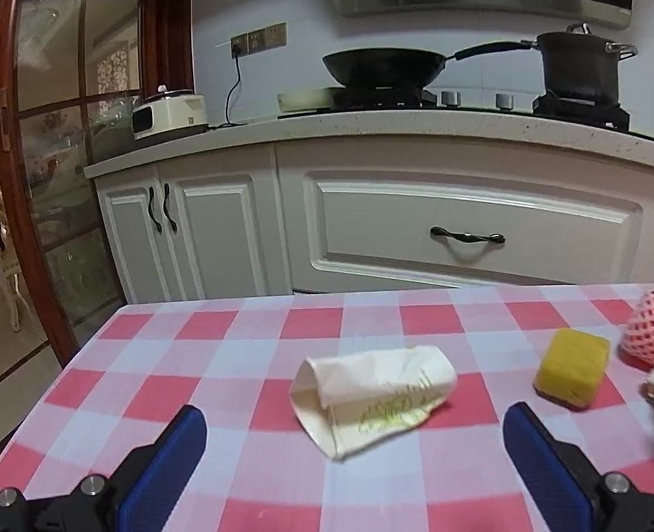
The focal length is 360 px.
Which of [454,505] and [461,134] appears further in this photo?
[461,134]

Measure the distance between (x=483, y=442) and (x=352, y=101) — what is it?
77.9 cm

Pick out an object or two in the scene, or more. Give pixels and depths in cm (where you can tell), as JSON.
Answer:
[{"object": "glass door", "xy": [58, 155]}, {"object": "wrapper", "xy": [373, 396], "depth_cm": 20.1}, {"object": "wok", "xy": [386, 65], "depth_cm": 71.4}, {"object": "sponge", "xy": [570, 369], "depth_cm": 19.8}, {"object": "pot", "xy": [579, 65], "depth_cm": 53.5}]

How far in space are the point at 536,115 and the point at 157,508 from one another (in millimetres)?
618

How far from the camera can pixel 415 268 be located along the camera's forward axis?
656 millimetres

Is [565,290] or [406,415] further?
[565,290]

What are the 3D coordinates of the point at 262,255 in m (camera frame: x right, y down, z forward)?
(-0.145, -0.024, 0.807)

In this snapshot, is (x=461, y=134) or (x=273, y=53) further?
(x=273, y=53)

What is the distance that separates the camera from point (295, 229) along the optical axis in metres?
0.739

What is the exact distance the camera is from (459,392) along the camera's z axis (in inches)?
9.40

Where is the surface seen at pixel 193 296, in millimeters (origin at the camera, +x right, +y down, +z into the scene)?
(-382, 80, 982)

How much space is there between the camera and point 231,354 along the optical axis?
311mm

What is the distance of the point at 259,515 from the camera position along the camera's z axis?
162mm

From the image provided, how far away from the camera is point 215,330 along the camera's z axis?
0.354 metres

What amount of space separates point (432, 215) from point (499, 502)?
0.507m

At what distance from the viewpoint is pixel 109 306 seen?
1.339 metres

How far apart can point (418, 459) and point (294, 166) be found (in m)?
0.592

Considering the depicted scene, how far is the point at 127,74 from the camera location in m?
1.208
